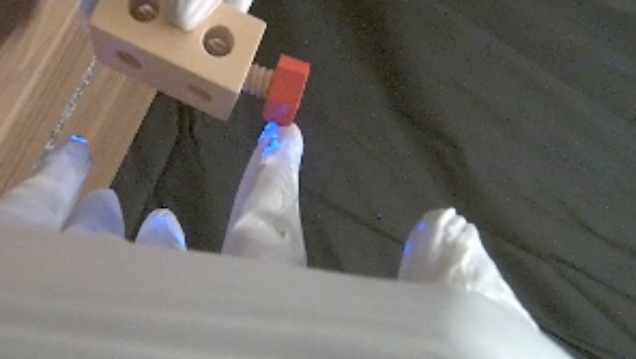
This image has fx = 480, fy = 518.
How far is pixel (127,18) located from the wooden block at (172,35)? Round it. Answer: About 2 centimeters
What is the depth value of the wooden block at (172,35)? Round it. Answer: About 17 centimeters
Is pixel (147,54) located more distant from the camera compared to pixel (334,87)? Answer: Nope
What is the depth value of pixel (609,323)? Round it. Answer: About 79 centimeters
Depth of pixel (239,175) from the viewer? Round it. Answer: About 65 centimeters
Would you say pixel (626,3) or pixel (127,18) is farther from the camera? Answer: Pixel (626,3)
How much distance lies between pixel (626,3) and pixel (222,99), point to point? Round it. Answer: About 103 centimeters
